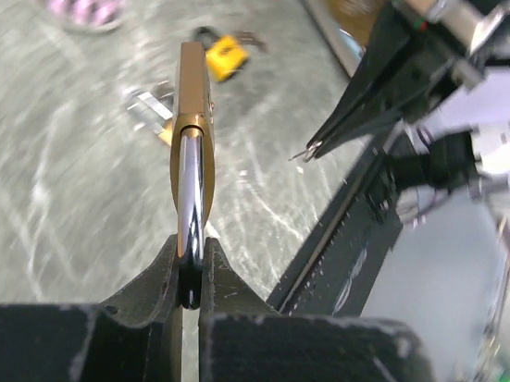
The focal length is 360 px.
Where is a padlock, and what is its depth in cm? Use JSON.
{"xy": [227, 55], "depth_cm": 42.7}
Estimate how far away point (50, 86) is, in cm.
33.1
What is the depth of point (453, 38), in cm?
21.0
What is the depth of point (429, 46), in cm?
21.7
